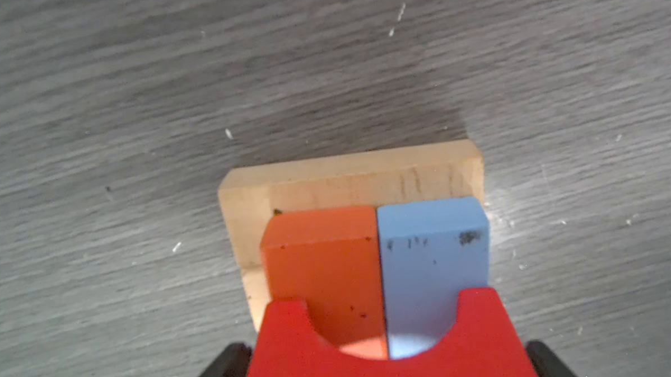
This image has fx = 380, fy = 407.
(1) If the arm was aimed at the blue block at (433,249) but stopped at the orange block at (326,262), on which side of its target did it miss, right or left?
Solution: left
(2) To shrink the gap between the orange block at (326,262) and the blue block at (433,249), which way in the picture should the orange block at (326,262) be slid, right or left?
Solution: right
